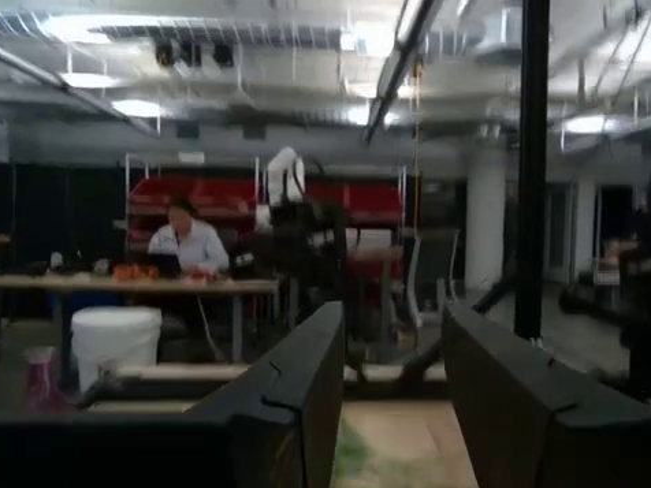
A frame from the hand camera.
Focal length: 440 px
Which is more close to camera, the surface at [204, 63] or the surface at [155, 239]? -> surface at [155, 239]
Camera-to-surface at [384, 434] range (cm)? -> 62
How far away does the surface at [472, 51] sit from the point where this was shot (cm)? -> 378
